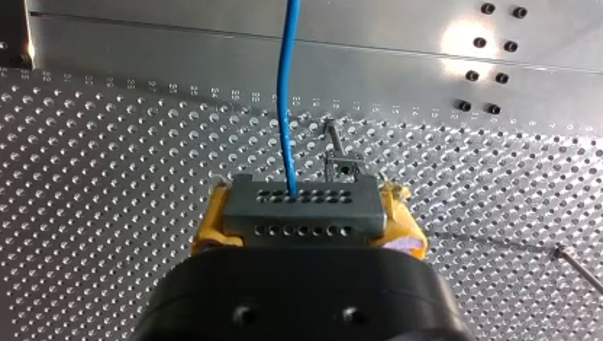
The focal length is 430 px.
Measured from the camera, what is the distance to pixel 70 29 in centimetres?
40.4

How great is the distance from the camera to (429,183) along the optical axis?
1.537ft

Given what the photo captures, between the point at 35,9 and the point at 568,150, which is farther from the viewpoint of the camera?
the point at 568,150

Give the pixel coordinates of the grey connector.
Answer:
(302, 199)

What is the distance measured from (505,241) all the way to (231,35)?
371mm

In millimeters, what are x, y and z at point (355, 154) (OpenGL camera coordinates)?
(56, 17, -449)

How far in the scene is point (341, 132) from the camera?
44.3 centimetres

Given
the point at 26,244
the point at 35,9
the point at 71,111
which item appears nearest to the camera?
the point at 35,9

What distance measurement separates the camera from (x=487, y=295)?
0.52 m

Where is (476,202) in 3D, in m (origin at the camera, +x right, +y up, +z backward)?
(0.190, -0.035, -0.474)

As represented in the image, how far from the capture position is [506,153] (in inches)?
17.87

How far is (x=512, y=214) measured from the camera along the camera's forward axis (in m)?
0.48

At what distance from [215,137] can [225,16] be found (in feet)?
0.38

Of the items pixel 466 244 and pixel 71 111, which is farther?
pixel 466 244

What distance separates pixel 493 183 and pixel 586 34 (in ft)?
0.54

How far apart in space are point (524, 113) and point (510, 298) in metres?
0.23

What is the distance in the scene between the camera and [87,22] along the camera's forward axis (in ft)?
1.32

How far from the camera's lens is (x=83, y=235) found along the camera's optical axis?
0.48 meters
